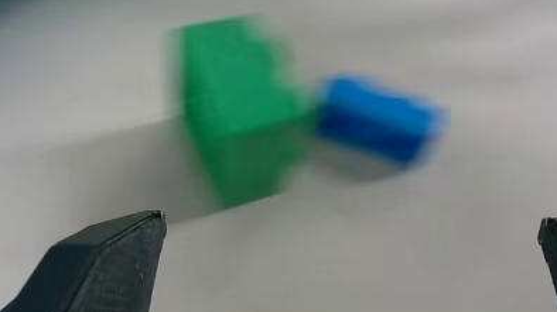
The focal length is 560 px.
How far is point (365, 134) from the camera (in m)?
0.163
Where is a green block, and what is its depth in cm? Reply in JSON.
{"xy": [248, 115], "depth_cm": 12.9}
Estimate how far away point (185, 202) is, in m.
0.151
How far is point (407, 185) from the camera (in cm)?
16.3
